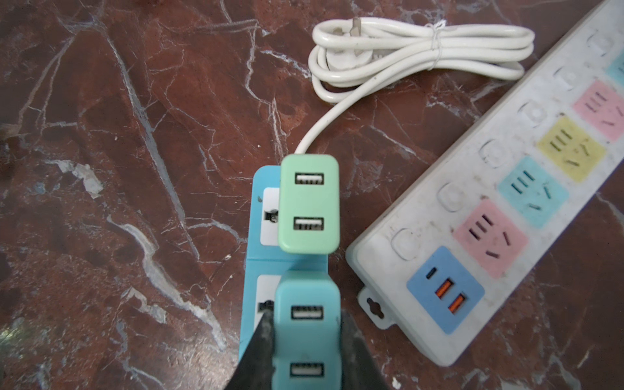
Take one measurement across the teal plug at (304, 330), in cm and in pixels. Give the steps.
Real size ≈ 2.5 cm
Edge pixels: (274, 330), (340, 330)
Apparent size = 340 - 274 = 66 px
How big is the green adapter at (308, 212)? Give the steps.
Real size ≈ 4.0 cm
Edge pixels: (308, 154), (308, 253)
Apparent size = 253 - 154 = 99 px
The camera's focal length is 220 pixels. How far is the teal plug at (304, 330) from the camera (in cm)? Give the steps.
Depth = focal length · real size / apparent size = 220 · 2.5 / 66 = 8.3 cm
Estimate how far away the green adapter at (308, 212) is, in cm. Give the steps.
Depth = focal length · real size / apparent size = 220 · 4.0 / 99 = 8.9 cm
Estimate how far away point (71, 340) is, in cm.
15.0
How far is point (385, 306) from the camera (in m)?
0.14
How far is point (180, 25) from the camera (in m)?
0.21
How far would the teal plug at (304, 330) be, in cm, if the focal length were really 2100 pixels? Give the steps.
Depth = focal length · real size / apparent size = 2100 · 2.5 / 66 = 79.5 cm
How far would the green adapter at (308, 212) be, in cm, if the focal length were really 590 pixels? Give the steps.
Depth = focal length · real size / apparent size = 590 · 4.0 / 99 = 23.8 cm
